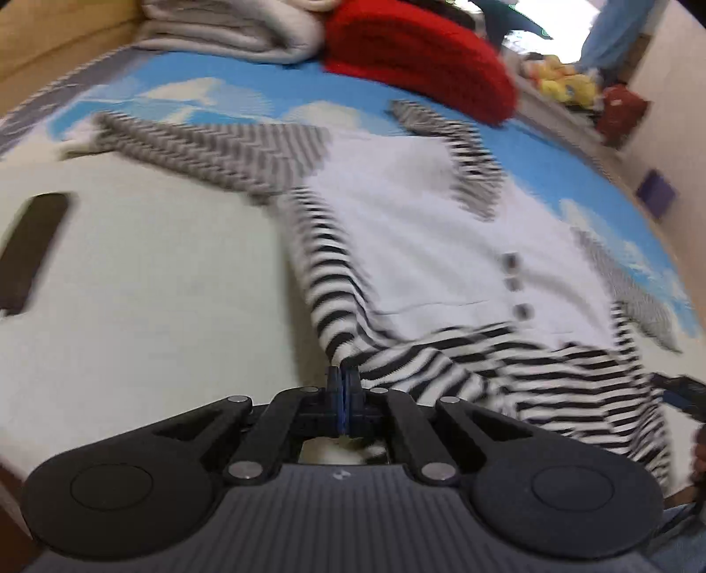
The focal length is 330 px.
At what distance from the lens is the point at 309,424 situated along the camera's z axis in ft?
0.32

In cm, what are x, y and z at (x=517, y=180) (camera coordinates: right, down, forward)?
(33.9, -22.7, 55.2)

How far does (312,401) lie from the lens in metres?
0.10

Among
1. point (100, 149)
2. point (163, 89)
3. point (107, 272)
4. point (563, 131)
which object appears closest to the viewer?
point (107, 272)

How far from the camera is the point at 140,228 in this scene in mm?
256

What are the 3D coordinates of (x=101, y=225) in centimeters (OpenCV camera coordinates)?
(-23.2, -6.7, 24.6)

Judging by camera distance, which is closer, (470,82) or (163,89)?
(163,89)

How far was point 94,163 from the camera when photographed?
29.2 centimetres

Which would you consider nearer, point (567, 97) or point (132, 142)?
point (132, 142)

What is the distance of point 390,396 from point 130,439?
0.08 meters

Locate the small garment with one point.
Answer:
(423, 247)

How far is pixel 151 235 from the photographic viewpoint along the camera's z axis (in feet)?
0.83

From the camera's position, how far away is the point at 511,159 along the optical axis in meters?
0.61

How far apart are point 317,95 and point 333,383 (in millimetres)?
581

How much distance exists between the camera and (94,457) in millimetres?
50

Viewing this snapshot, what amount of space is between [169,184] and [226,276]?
0.14 metres

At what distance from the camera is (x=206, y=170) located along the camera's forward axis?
1.006 ft

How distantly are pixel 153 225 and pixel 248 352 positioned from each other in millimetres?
156
